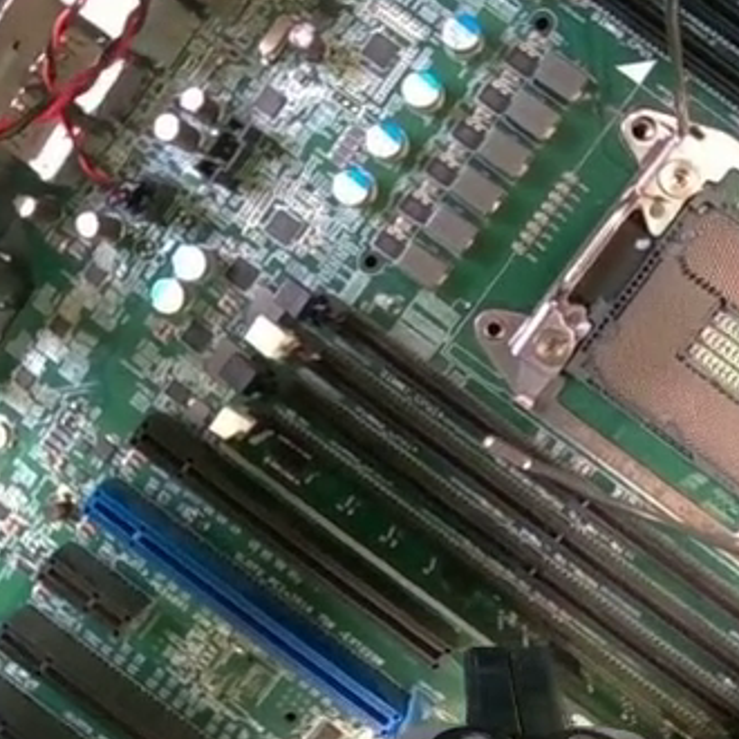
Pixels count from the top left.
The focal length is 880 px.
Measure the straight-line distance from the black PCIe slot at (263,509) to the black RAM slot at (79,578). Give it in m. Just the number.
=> 0.048
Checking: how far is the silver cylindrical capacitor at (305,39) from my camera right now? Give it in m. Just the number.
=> 0.191
